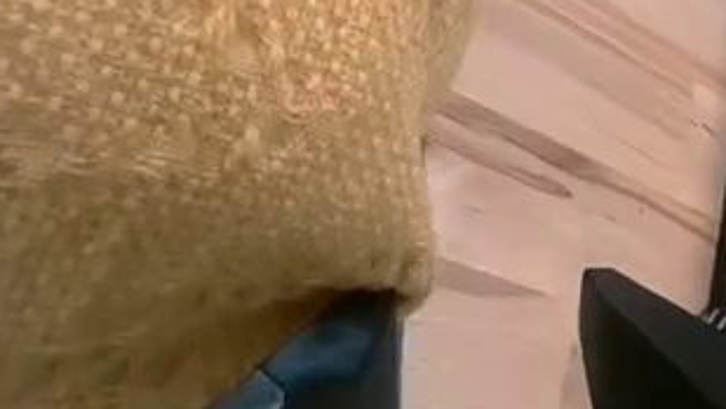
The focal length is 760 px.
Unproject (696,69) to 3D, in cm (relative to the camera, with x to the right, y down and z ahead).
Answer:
(11.9, -4.8, 26.0)

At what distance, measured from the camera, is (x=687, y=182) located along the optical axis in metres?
0.254

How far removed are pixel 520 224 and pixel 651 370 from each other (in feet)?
0.448

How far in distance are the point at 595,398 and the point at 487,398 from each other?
0.111 metres

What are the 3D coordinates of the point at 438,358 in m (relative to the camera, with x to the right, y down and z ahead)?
(0.020, 0.040, 0.200)

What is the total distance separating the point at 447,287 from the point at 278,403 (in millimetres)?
140

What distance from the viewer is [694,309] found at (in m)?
0.253

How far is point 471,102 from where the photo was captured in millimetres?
210

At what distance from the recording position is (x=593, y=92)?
23.4 cm

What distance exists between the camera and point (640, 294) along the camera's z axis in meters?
0.089

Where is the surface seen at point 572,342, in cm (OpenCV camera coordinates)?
(6.2, 4.1, 22.3)

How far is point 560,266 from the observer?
0.732 feet

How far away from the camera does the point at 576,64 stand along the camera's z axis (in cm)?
23.1

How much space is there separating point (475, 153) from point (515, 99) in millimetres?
22

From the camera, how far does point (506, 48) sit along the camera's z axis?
0.711 feet

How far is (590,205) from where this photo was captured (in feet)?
0.756

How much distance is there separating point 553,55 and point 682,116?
62 mm

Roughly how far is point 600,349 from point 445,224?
0.355 ft
